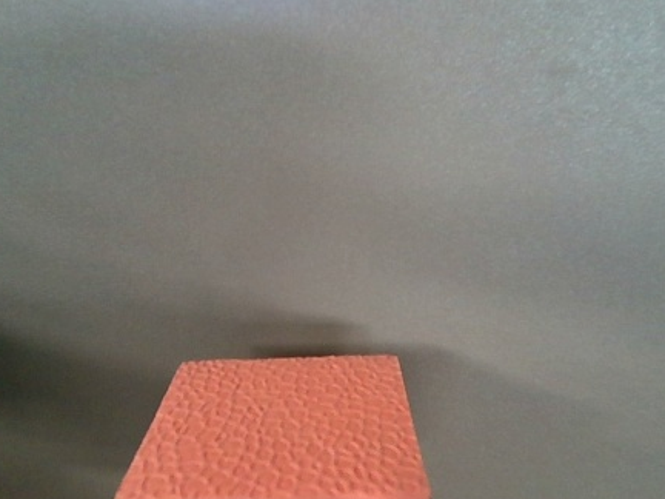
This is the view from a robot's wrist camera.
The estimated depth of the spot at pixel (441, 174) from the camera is 17.4 centimetres.
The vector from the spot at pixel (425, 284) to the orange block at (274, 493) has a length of 9.4 centimetres.
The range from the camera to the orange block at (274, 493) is 10.5 centimetres.
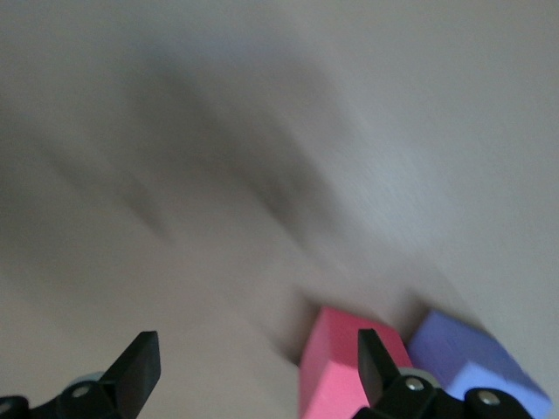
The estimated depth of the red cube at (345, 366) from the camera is 19.8 centimetres.
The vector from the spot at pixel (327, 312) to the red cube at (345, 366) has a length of 5.1 centimetres.
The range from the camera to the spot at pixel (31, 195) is 24.2 centimetres.
